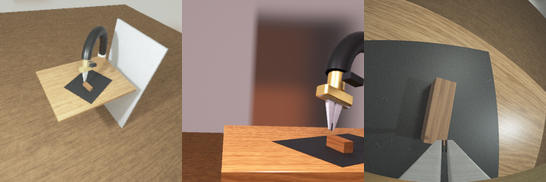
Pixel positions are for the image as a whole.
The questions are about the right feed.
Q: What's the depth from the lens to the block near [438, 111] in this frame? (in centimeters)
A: 16.3 centimeters.
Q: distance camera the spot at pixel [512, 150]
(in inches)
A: 9.5 inches.
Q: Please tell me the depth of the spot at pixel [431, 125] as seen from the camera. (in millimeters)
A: 155 millimeters.
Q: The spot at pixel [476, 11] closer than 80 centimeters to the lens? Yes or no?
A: No.
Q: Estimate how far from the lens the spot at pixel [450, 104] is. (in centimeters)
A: 17.1 centimeters.
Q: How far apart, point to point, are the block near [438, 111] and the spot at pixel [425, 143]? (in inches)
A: 2.3 inches.
